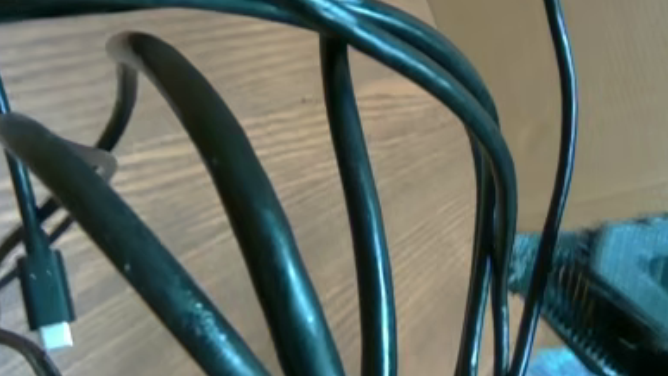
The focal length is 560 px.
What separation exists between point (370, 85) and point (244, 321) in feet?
1.027

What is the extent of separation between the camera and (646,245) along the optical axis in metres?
0.144

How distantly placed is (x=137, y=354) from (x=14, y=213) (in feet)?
0.354

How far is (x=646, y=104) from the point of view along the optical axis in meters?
0.650

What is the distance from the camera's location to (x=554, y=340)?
0.818 meters

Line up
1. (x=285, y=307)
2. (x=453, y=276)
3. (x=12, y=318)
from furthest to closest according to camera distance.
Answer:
(x=453, y=276)
(x=12, y=318)
(x=285, y=307)

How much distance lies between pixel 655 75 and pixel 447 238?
311 millimetres

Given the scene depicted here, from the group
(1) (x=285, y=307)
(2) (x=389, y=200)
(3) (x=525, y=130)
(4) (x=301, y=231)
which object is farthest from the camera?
(3) (x=525, y=130)

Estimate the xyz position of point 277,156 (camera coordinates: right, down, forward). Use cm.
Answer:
(-4.7, -2.7, 48.9)

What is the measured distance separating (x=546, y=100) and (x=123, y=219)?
2.404 feet

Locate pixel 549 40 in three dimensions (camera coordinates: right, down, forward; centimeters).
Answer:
(27.2, -18.5, 69.6)

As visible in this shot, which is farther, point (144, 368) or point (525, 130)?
point (525, 130)

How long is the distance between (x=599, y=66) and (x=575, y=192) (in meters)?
0.166

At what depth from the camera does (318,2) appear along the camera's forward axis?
88 millimetres

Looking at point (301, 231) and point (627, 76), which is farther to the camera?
point (627, 76)

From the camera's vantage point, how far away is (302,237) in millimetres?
486

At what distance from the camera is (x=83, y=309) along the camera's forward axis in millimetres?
336

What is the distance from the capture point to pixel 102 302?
346 millimetres

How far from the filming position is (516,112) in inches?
29.45

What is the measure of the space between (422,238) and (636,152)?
0.983ft

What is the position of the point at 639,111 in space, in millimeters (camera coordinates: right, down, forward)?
(371, -94, 657)

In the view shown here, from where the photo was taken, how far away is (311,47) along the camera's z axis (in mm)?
563

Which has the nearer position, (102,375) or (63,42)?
(102,375)
